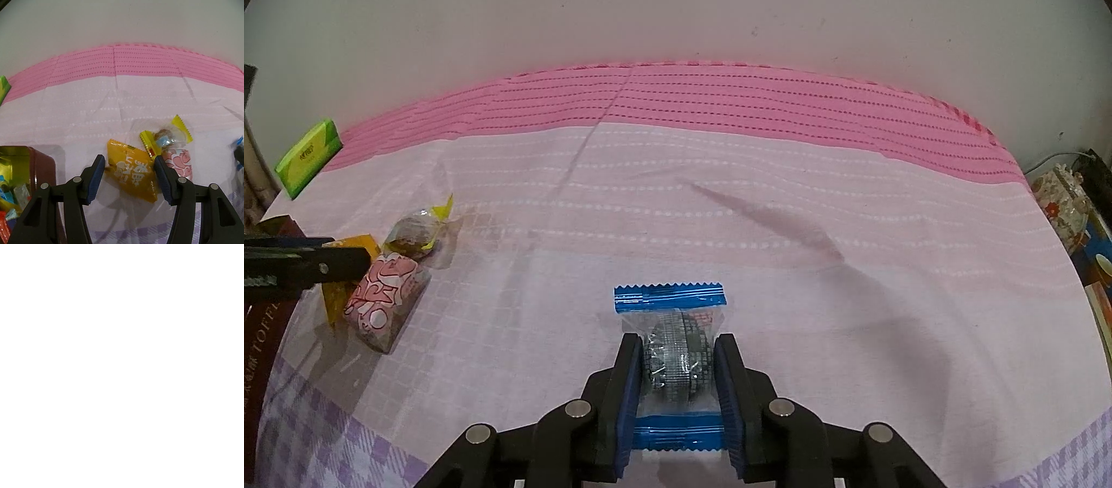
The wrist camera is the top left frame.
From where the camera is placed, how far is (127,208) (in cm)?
10.8

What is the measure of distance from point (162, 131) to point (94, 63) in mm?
212

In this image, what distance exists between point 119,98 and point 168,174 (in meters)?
0.138

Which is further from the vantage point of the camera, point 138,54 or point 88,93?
point 138,54

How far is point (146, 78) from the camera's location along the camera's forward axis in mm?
209

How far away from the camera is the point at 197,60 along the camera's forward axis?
0.259 meters

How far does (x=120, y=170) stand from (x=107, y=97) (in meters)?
0.120

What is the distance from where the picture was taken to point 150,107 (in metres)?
0.177

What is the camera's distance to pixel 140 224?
0.097m

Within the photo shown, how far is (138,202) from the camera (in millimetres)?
112

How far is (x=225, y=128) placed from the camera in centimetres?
15.4

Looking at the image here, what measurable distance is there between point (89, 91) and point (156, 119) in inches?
4.85

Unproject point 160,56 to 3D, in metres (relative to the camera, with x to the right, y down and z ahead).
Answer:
(0.096, -0.171, 0.252)

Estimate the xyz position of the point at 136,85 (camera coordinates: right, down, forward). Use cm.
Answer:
(2.7, -6.6, 20.0)

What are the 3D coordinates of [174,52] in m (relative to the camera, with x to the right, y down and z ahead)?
(0.147, -0.201, 0.265)

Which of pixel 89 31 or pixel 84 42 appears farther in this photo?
pixel 84 42

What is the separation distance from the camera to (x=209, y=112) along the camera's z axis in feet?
0.561

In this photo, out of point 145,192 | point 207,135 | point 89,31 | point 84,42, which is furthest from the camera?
point 84,42

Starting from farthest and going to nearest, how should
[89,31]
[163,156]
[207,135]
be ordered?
[89,31]
[207,135]
[163,156]

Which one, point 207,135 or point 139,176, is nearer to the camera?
point 139,176

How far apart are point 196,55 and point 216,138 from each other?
0.284 meters

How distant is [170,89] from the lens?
0.195 meters

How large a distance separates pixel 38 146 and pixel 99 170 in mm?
126
